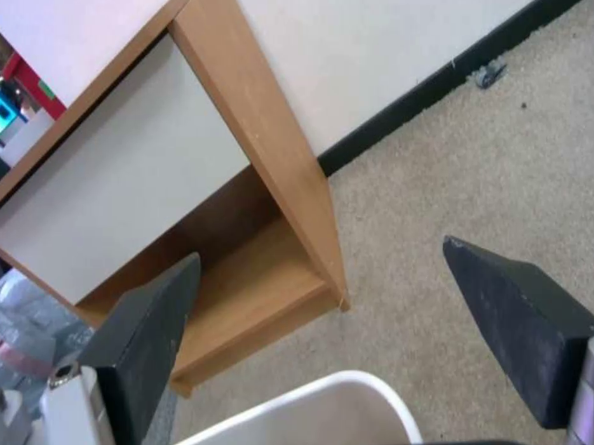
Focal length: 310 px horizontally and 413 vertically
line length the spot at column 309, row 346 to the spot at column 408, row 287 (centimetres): 20
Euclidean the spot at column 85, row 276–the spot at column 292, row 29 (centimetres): 53
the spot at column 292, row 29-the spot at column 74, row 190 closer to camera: spot at column 74, row 190
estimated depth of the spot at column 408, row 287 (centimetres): 54
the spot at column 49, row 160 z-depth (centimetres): 39
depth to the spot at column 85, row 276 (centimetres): 49
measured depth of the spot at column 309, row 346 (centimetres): 58
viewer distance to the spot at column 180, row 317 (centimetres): 11
